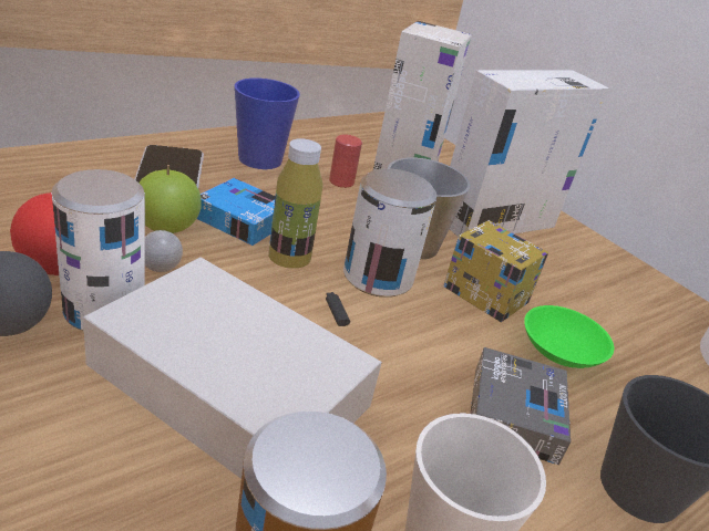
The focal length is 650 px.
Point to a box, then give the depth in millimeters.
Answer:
(223, 358), 471 millimeters

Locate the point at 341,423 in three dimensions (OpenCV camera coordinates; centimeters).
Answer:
(-0.7, 8.6, 35.8)

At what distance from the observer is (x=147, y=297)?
0.514 meters

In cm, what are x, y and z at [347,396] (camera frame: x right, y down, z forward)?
(-0.5, 9.3, 46.5)

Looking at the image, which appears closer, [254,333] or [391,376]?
[254,333]

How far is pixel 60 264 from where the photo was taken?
512 mm

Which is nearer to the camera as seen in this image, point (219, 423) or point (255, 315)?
point (219, 423)

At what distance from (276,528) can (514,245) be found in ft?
1.382

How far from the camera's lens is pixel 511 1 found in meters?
1.011

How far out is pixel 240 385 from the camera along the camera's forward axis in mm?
452

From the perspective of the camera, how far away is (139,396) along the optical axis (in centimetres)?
48.2

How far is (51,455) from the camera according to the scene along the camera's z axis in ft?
1.435

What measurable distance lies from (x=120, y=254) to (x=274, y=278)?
17.8cm

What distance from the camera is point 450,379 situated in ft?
1.865

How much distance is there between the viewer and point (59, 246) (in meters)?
0.502

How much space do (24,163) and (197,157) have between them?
0.196 metres

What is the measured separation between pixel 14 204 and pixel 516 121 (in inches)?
21.08

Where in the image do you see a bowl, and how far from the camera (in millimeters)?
(567, 336), 645 millimeters

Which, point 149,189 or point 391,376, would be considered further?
point 149,189
